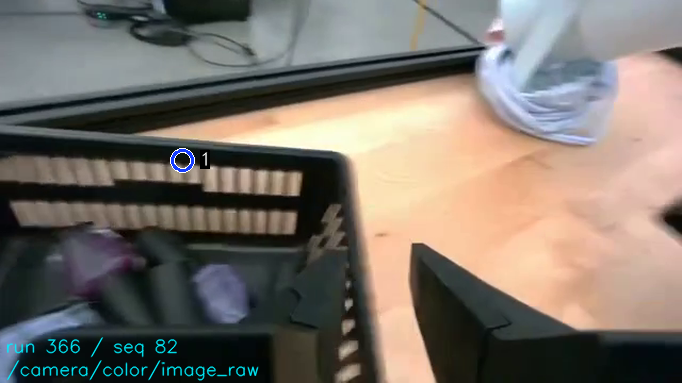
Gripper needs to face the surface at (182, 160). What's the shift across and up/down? 7 cm left, 2 cm up
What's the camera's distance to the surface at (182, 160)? ~14 cm
